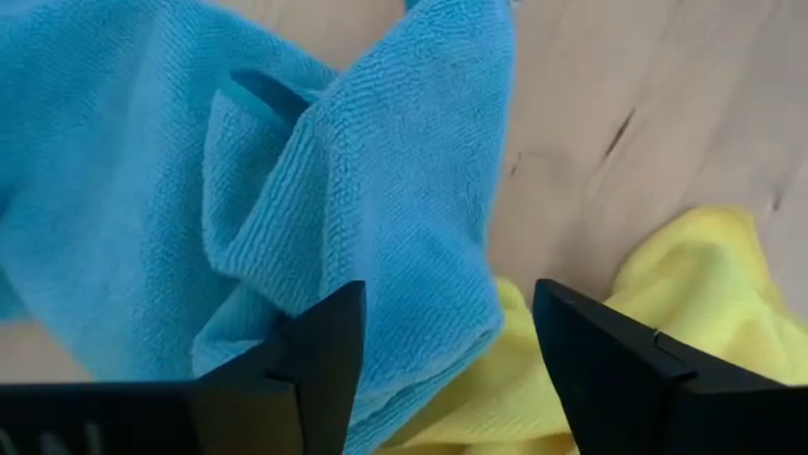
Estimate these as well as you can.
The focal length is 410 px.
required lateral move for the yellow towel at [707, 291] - Right.
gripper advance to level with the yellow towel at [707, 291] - 0.05 m.
